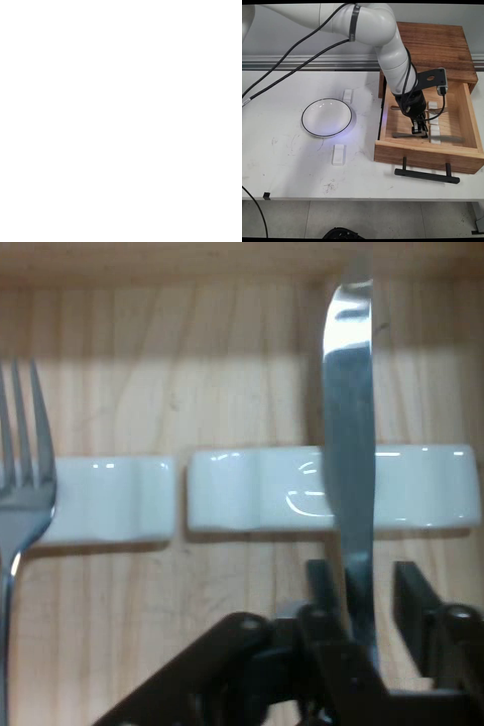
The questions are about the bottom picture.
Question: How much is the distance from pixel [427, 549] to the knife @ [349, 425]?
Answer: 5.8 cm

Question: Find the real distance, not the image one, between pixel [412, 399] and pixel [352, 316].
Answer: 4.3 cm

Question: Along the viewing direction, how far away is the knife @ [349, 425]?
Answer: 24.1 cm

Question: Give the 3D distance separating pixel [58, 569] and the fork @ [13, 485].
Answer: 3.6 cm

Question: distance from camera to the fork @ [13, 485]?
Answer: 23.4 cm

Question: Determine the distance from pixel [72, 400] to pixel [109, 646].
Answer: 10.0 cm

